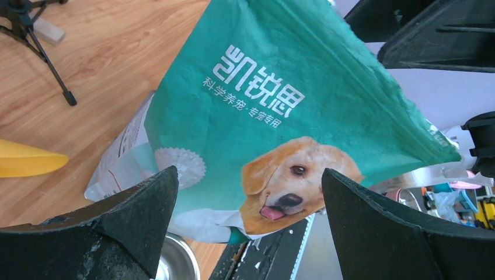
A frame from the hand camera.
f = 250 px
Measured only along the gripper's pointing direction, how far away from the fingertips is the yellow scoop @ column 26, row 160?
approx. 7.6 centimeters
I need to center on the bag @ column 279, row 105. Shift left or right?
right
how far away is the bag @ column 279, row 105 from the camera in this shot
approx. 16.6 centimeters
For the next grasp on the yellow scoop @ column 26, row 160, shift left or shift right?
left
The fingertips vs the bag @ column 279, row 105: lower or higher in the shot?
lower
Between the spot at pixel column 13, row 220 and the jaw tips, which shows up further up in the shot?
the jaw tips
